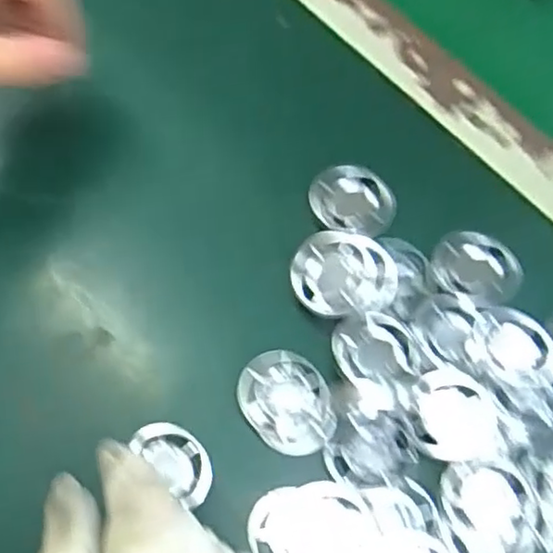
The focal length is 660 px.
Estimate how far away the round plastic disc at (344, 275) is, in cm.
32.6
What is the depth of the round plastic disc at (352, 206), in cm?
34.8
